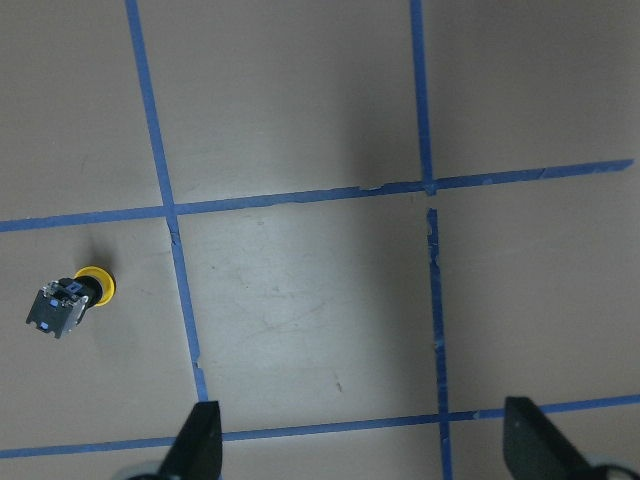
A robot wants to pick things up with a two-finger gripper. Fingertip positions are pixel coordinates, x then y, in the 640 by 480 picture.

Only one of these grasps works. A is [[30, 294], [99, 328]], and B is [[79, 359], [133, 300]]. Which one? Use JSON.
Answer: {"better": "A", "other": "misses"}

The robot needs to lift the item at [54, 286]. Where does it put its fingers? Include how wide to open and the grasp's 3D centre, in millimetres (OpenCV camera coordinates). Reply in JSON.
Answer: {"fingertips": [[41, 284], [98, 316]], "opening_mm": 54, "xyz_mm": [-218, 51, 400]}

